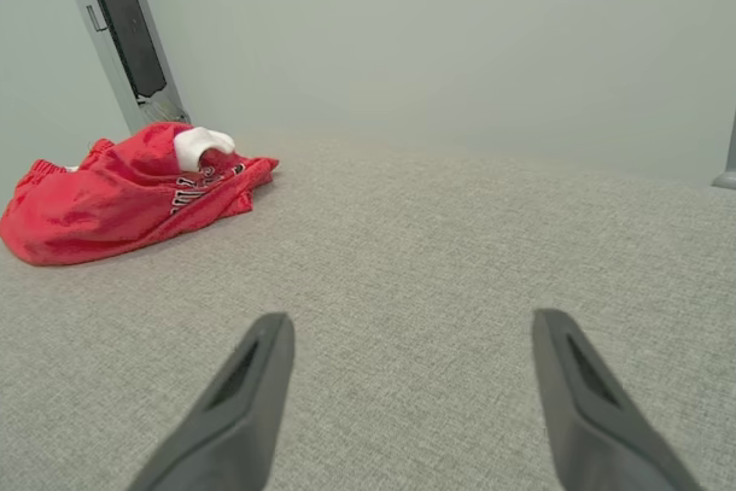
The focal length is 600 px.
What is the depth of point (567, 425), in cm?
8.8
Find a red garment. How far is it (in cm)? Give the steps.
Position in the image: (87, 215)
Endpoints: (120, 143), (152, 243)
Apparent size = sqrt((152 - 120)^2 + (243 - 143)^2) = 105 px
True size: about 6.6 cm
Depth = focal length * true size / apparent size = 600 * 6.6 / 105 = 37.7 cm
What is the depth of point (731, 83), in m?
0.601
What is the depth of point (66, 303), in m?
0.357
